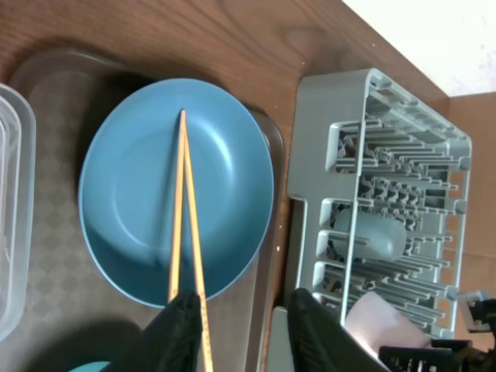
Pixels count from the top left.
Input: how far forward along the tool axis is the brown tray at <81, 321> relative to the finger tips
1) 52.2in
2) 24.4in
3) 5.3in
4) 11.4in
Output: 3) 5.3in
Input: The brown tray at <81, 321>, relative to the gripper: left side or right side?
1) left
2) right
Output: 1) left
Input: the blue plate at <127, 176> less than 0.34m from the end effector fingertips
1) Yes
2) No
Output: 1) Yes
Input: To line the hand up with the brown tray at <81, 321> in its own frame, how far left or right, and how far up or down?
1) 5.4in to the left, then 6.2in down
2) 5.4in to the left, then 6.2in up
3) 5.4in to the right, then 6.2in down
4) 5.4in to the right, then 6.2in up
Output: 1) 5.4in to the left, then 6.2in down
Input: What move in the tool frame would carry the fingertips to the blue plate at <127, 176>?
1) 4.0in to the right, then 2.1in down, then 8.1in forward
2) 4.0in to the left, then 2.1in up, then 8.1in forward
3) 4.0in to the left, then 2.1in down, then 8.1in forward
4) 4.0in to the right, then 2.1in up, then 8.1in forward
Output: 3) 4.0in to the left, then 2.1in down, then 8.1in forward
